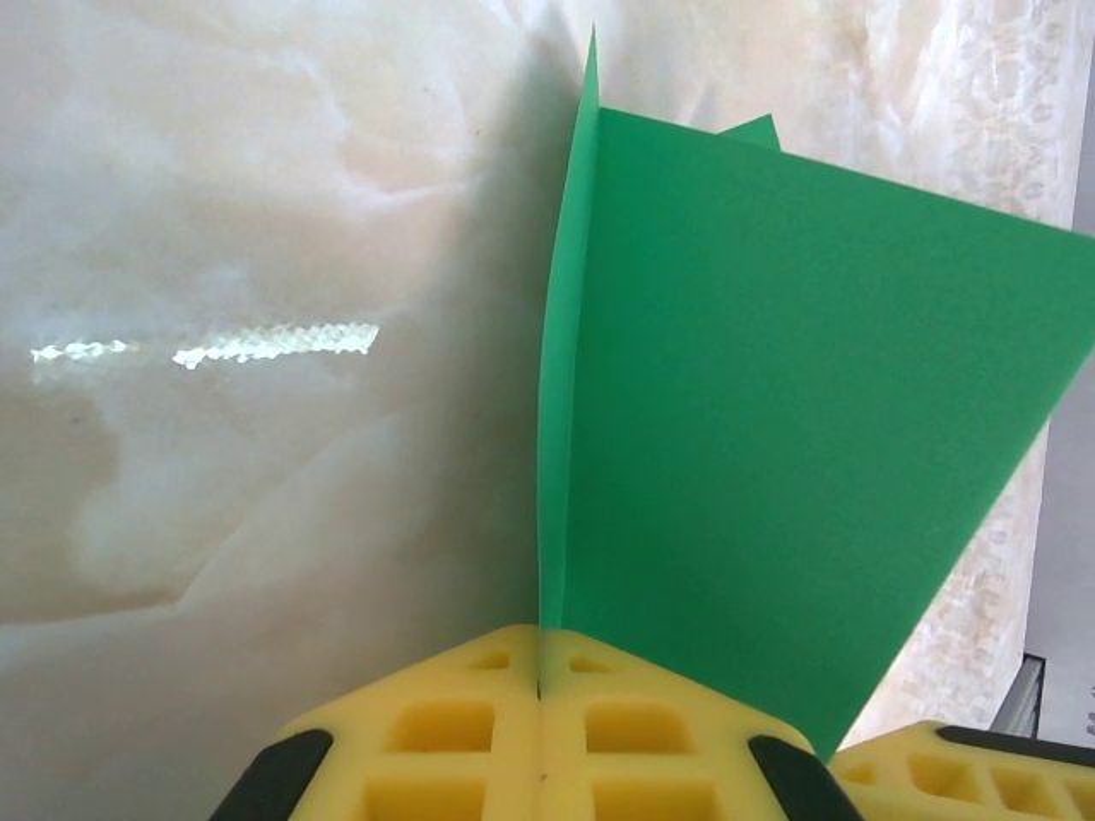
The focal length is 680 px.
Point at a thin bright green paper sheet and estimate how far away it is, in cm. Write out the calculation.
Location: (808, 360)
Endpoints: (545, 344), (987, 509)
Apparent span = sqrt((987 - 545)^2 + (509 - 344)^2) = 472 px
Actual span ≈ 6.2 cm
Distance = focal length * actual span / apparent span = 680 * 6.2 / 472 = 8.9 cm
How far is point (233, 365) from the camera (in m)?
0.07
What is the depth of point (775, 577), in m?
0.10
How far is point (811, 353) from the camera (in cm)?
9.0
